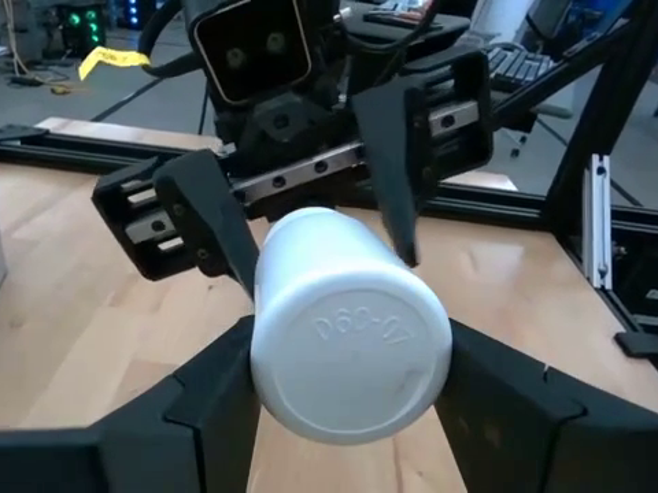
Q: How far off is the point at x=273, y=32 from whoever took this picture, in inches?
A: approx. 7.2 in
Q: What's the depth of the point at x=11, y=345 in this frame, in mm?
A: approx. 306 mm
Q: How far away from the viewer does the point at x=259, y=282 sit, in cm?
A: approx. 10.7 cm
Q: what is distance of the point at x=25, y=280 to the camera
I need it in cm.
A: approx. 36.4 cm
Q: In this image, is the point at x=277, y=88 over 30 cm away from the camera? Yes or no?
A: no
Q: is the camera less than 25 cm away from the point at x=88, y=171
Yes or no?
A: no
